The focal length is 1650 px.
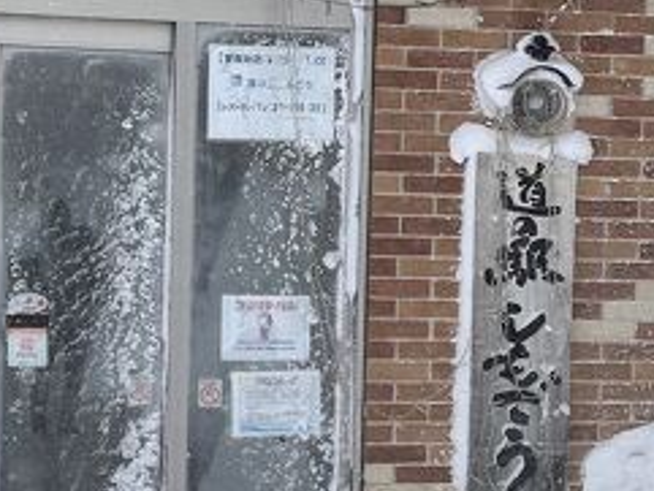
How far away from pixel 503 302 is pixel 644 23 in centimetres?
122

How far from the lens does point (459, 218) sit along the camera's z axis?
6210mm

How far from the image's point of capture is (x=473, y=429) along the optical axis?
6.19 metres

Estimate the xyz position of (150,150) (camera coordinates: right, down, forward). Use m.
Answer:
(-0.64, -0.35, 5.97)

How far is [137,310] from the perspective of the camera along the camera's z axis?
598cm

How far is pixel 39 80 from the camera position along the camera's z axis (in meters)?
5.85

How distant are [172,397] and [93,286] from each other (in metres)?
0.50

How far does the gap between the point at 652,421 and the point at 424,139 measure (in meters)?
1.41

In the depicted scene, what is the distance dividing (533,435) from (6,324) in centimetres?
201

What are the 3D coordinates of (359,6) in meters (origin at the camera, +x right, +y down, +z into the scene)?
(0.12, -0.88, 6.13)

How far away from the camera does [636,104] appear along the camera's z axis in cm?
642

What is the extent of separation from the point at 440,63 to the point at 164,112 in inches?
41.4

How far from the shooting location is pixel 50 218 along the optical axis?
5864 mm

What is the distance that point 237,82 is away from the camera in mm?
6013

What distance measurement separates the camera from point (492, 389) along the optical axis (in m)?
6.20

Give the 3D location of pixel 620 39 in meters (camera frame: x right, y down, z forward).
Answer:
(1.11, -0.78, 6.40)

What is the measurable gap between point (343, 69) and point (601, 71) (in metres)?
1.01

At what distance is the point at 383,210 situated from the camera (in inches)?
241
